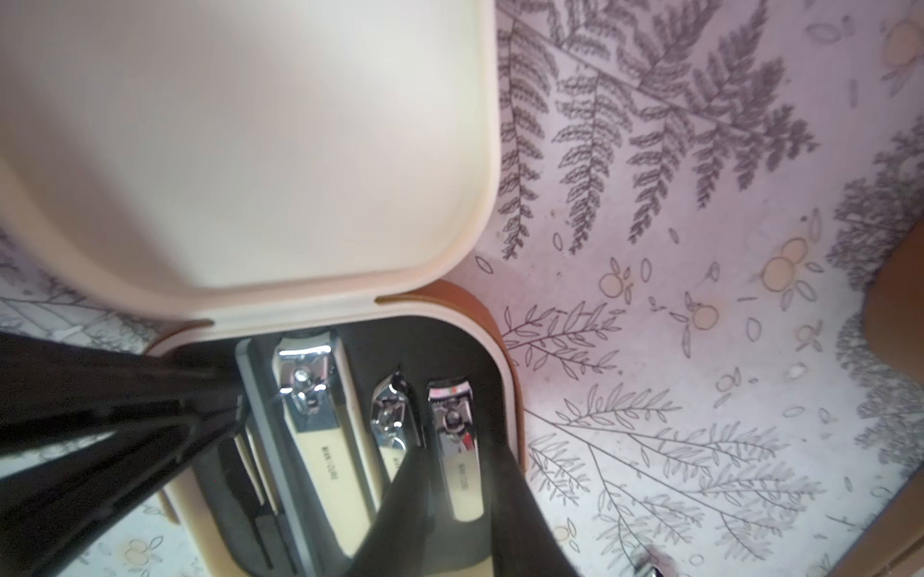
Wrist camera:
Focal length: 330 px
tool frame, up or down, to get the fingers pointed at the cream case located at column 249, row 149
up
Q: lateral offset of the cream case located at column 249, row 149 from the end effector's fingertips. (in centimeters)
4.4 cm to the left
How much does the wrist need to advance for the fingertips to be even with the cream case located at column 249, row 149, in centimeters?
0.9 cm
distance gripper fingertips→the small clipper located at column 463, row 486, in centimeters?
0.8 cm
